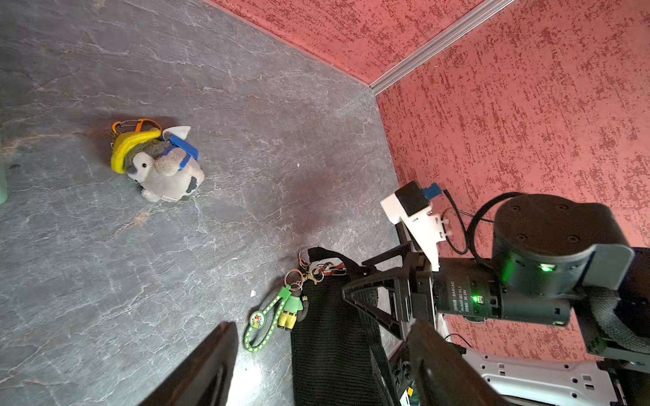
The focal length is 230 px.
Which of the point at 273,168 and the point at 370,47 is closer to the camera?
the point at 273,168

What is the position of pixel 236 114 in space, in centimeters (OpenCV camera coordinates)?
(-14.7, -13.9, 39.0)

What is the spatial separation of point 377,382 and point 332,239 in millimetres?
248

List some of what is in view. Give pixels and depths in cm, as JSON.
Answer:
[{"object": "bag", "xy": [327, 334], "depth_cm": 32.9}]

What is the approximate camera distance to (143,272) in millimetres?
253

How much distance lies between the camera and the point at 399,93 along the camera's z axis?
2.713ft

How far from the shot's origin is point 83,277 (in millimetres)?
221

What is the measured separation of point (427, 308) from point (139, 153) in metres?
0.33

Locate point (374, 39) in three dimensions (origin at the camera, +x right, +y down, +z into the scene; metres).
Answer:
(0.149, -0.432, 0.649)

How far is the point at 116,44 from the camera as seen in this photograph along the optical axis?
28.8 centimetres

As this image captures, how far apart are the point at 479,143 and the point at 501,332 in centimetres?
53.6

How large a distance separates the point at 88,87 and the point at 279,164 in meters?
0.26

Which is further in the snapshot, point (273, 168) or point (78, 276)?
point (273, 168)

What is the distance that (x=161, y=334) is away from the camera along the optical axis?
9.89 inches

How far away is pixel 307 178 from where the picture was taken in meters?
0.47

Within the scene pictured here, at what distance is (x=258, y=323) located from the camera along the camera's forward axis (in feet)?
1.05

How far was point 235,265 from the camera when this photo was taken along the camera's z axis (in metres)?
0.33
